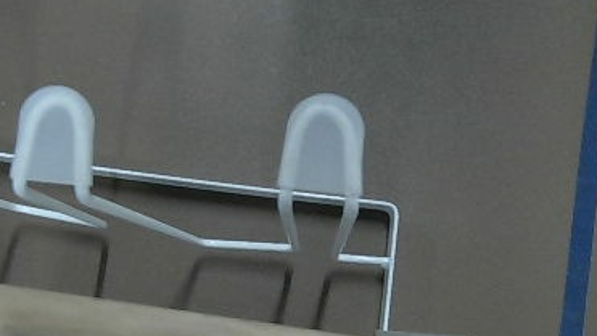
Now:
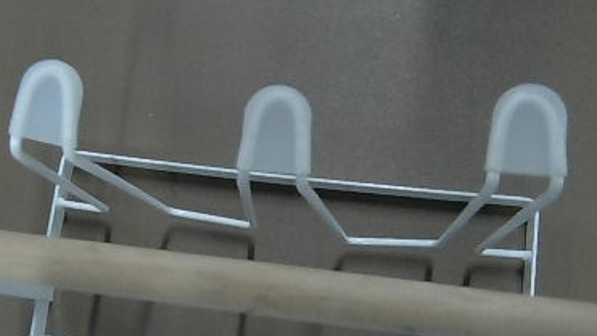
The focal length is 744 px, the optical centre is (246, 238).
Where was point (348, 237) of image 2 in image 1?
[200, 238]
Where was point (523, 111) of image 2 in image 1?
[318, 124]
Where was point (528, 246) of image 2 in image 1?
[388, 253]
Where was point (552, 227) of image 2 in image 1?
[413, 232]
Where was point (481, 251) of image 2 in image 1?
[337, 257]
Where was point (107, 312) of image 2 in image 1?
out of view
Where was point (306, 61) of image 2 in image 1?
[169, 52]
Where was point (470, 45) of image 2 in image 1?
[339, 41]
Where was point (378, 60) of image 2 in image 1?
[244, 53]
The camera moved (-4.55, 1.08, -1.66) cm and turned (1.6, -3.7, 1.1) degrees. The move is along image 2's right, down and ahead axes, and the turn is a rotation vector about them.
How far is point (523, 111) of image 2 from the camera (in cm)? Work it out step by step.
Match in image 1: (318, 124)
Lens distortion: small
With the camera's turn undone = (318, 124) rotated by (-1.6, 3.7, -1.1) degrees = (364, 143)
Shift in x = 364 - 523 = -159 px
Pixels from centre = 364 - 246 = 118 px
Depth = (focal length * move right - pixels from centre * move ahead) / shift = (744 * (-4.55) - 118 * (-1.66)) / (-159) = (-3385.2 - (-195.88)) / (-159) = -3189.32 / (-159) = 20.1 cm
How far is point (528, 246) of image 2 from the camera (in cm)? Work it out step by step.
Match in image 1: (388, 253)
Lens distortion: small
With the camera's turn undone = (388, 253) rotated by (-1.6, 3.7, -1.1) degrees = (439, 271)
Shift in x = 439 - 528 = -89 px
Pixels from centre = 439 - 246 = 193 px
Depth = (focal length * move right - pixels from centre * move ahead) / shift = (744 * (-4.55) - 193 * (-1.66)) / (-89) = (-3385.2 - (-320.38)) / (-89) = -3064.82 / (-89) = 34.4 cm
